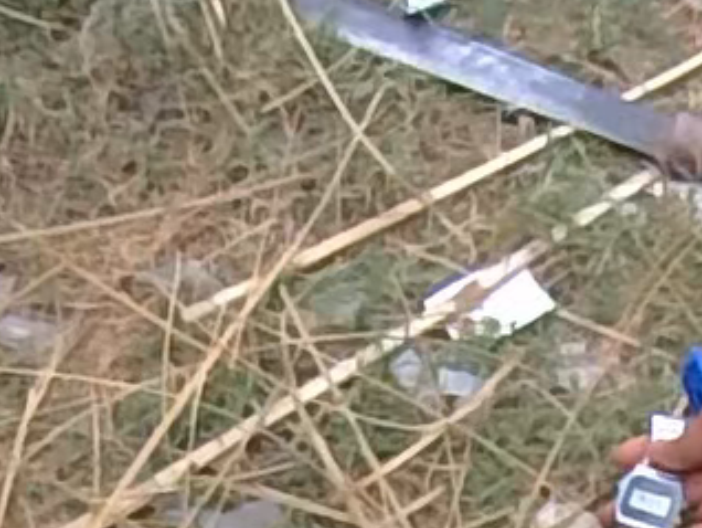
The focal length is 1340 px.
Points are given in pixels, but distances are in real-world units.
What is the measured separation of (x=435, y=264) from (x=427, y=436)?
0.14 m

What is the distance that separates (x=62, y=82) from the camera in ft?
2.83

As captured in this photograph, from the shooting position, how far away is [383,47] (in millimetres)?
897

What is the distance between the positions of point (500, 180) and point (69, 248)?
0.27m

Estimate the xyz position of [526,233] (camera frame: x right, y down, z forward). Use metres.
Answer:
(0.108, -0.019, 0.823)

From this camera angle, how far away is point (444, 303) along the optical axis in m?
0.81

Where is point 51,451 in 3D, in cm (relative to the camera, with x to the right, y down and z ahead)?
(-17.1, 10.7, 76.1)

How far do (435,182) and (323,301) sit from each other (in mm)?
113

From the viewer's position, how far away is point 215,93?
86.3cm

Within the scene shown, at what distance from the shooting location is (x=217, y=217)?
826mm

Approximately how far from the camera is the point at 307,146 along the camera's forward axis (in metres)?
0.86

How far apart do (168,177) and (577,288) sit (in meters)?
0.27

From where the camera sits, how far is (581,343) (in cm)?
78.7

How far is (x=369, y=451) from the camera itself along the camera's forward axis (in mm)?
722

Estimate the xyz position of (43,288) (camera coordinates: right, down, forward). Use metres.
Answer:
(-0.185, 0.015, 0.808)

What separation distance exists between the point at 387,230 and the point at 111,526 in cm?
24.7

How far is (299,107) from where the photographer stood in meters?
0.87

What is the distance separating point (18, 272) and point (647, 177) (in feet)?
1.28
